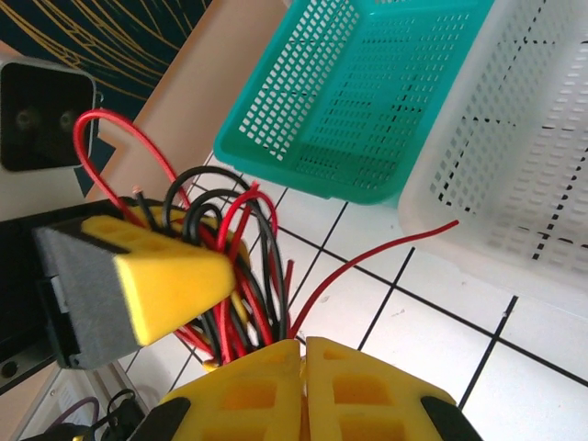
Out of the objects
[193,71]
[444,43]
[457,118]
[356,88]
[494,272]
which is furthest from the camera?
[193,71]

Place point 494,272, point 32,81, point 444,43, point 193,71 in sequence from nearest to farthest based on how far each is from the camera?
point 32,81
point 494,272
point 444,43
point 193,71

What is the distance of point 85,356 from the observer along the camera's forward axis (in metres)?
0.140

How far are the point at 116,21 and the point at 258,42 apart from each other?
261 millimetres

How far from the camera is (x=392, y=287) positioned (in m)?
0.367

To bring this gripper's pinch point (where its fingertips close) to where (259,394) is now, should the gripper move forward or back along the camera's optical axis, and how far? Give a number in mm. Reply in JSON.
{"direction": "back", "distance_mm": 21}

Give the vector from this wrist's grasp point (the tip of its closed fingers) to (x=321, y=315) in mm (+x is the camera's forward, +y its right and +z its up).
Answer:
(306, 28, -66)

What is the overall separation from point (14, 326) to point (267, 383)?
0.396 ft

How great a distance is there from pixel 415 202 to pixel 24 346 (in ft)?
0.829

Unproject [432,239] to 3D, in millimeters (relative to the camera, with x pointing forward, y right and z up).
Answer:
(257, 98, -11)

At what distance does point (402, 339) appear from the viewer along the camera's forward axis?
342 mm

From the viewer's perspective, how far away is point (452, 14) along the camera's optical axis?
451 millimetres

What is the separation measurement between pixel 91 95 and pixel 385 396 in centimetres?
16.6

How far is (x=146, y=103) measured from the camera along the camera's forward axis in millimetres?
605

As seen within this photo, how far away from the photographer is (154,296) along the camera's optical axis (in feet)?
0.406

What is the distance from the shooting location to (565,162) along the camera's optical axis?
12.61 inches

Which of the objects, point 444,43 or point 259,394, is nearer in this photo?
point 259,394

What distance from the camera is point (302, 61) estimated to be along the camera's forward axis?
497 mm

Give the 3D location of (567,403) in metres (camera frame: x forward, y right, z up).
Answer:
(0.262, 0.200, -0.131)

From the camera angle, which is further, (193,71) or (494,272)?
(193,71)

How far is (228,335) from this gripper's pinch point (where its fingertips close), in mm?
54

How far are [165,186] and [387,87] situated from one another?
16.64 inches

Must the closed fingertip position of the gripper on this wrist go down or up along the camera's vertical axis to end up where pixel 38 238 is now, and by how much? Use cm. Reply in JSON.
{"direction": "up", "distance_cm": 2.9}

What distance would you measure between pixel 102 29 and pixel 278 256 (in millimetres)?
558

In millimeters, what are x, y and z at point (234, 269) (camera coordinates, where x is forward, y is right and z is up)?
(140, -23, -17)

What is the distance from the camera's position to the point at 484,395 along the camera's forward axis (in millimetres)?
291

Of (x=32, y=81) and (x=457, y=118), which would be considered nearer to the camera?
(x=32, y=81)
